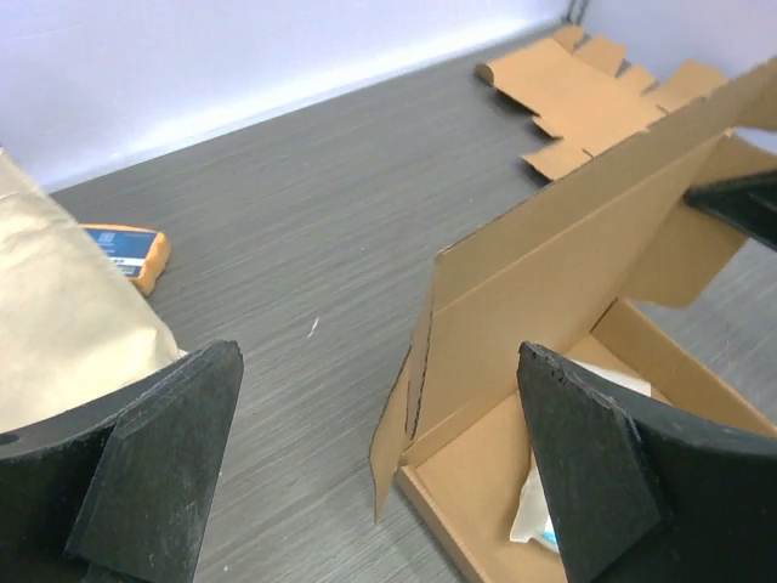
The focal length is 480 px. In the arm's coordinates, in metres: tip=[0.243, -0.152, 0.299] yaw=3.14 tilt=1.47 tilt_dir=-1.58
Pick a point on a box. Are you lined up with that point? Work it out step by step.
Box: pixel (608, 237)
Where the gripper would land if lowered straight down: (373, 514)
Gap right in the picture ≈ 0.146 m
Gap up in the picture ≈ 0.128 m
Picture right, in the arm's axes = (cos(yaw), sin(yaw)) = (cos(3.14), sin(3.14)) = (-1.000, 0.002)
Picture up, in the arm's axes = (-sin(yaw), cos(yaw)) = (-0.002, -1.000)
Move = gap right × picture right + gap up × picture up = 0.146 × (-1.000, 0.002) + 0.128 × (-0.002, -1.000) = (-0.146, -0.128) m
Target = tip + move = (0.243, -0.152) + (-0.146, -0.128) = (0.097, -0.280) m
Length of the move = √((-0.146)² + (-0.128)²) = 0.194 m
Lined up (within 0.02 m)? 0.194 ≥ 0.02, so no
